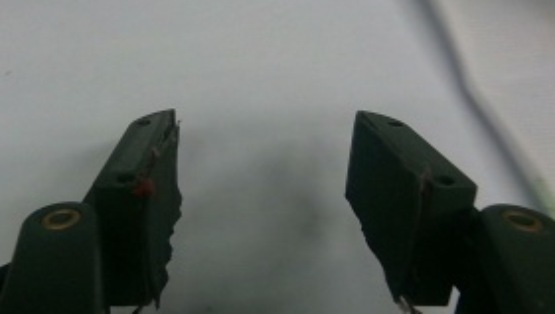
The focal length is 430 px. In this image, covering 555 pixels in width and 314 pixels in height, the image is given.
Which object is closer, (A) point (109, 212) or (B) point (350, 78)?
(A) point (109, 212)

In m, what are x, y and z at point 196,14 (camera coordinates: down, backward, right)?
(-0.049, -0.144, -0.028)

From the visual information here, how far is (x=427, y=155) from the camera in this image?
0.081 meters

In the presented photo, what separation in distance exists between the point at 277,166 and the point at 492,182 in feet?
0.212

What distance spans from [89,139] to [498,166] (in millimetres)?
123

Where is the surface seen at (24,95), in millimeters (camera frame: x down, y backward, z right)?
(-18, -121, -77)

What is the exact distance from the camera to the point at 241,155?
4.99 inches

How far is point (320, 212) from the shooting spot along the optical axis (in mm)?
125

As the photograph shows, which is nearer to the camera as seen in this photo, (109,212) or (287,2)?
(109,212)

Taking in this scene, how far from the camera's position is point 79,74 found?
0.418 ft

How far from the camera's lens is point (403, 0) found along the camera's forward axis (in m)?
0.162

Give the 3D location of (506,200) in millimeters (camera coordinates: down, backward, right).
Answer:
(12, -134, 66)

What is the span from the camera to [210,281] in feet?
0.363

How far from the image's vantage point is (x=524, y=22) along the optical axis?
0.157 meters

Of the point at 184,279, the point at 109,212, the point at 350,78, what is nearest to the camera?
the point at 109,212

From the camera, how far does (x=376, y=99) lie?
14.3cm

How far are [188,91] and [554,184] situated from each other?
0.113 metres

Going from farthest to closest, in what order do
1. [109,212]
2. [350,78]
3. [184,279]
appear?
[350,78], [184,279], [109,212]

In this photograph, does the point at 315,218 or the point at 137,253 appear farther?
the point at 315,218

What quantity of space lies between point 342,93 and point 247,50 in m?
0.034

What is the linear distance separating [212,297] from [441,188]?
6.4 centimetres

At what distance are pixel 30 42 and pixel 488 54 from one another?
0.502ft

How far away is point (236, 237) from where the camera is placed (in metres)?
0.117
